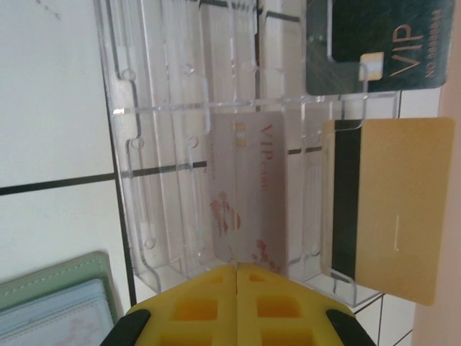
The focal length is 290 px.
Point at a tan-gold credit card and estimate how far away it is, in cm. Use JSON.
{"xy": [386, 166], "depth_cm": 13.0}
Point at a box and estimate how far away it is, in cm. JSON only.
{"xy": [247, 155], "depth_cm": 13.4}
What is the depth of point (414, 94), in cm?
32.4
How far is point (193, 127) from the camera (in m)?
0.180
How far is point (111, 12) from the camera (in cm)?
14.4
